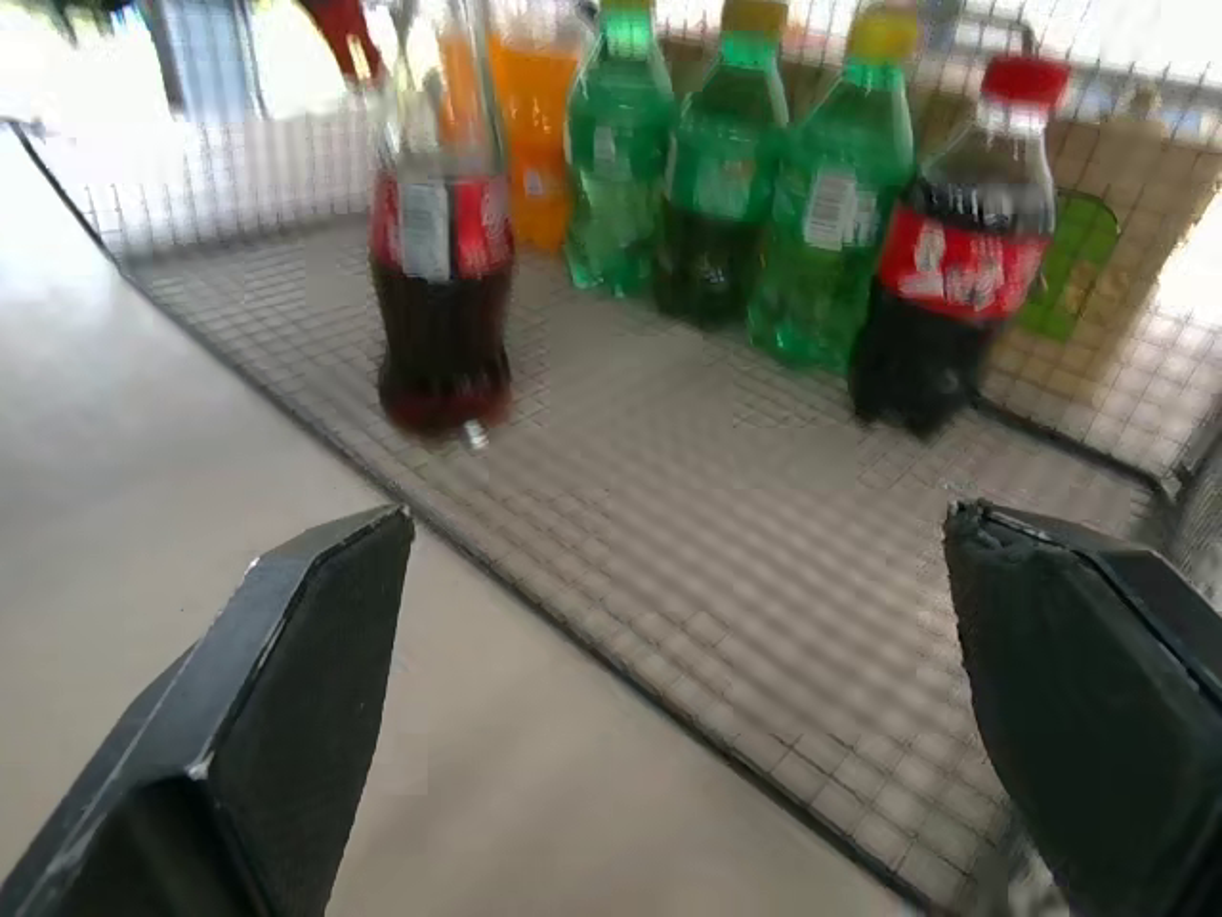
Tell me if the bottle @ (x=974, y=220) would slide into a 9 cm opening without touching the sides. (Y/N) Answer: Y
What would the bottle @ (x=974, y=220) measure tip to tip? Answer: roughly 15.9 cm
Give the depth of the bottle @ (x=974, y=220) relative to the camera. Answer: roughly 31.3 cm
